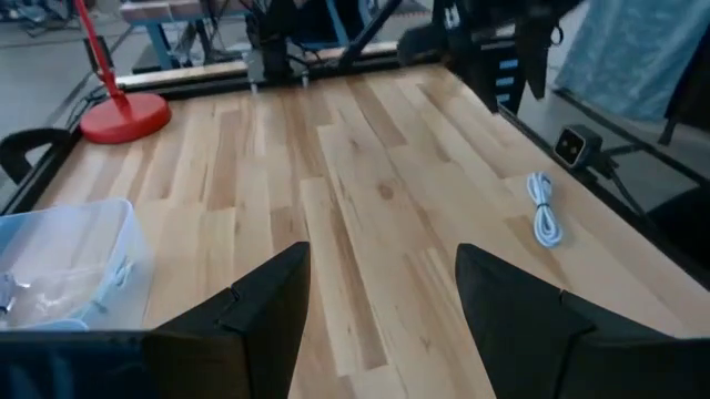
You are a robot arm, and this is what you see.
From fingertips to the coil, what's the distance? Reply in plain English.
Distance is 0.382 m.

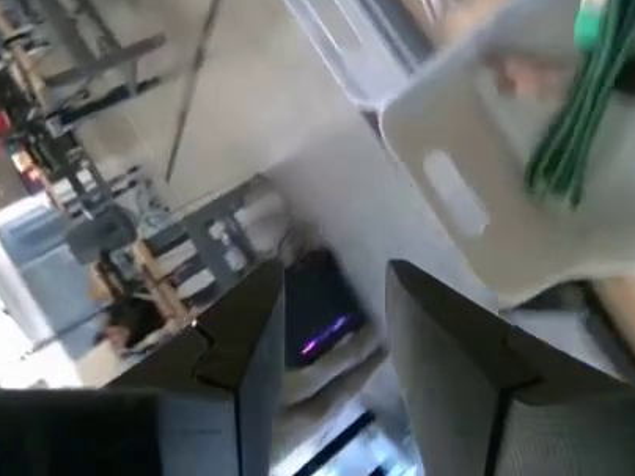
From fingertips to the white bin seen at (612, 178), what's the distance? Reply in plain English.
Distance is 0.258 m.

